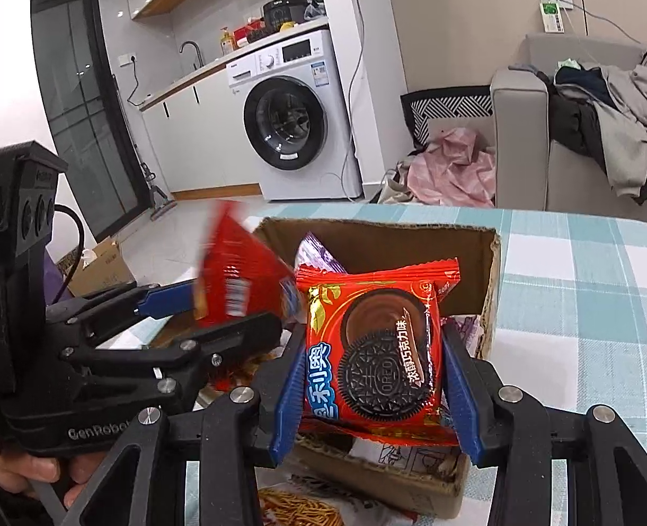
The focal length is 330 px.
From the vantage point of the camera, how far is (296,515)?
119mm

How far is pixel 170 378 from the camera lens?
10.1 centimetres

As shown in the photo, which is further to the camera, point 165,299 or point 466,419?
point 165,299

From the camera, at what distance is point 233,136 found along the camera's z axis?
1928 mm

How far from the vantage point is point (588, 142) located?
30.10 inches

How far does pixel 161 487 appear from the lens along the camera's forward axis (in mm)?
54

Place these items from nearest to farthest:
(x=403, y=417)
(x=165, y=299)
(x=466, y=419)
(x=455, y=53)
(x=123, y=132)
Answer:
(x=466, y=419), (x=403, y=417), (x=165, y=299), (x=455, y=53), (x=123, y=132)

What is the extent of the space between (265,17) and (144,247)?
173.1 centimetres

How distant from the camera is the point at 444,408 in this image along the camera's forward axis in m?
0.093

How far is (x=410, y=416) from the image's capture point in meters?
0.092

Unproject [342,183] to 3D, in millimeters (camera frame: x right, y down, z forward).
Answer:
(100, -435, 1756)

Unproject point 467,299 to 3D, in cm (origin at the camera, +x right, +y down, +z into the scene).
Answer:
(11.3, 3.0, 23.9)

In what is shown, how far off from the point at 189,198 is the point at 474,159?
2232 millimetres

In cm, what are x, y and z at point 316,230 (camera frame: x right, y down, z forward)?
(-0.7, -2.8, 28.3)

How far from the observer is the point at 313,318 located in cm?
11.5

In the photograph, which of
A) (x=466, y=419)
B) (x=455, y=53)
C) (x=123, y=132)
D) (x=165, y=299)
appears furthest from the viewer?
(x=123, y=132)

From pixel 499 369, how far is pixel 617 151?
102.5 centimetres

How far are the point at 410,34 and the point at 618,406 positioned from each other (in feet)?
6.707

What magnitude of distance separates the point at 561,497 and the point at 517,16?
79.55 inches

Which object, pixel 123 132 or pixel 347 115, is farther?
pixel 123 132

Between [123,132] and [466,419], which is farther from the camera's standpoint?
[123,132]

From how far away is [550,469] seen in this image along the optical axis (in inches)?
1.71

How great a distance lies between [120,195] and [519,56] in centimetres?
309.4
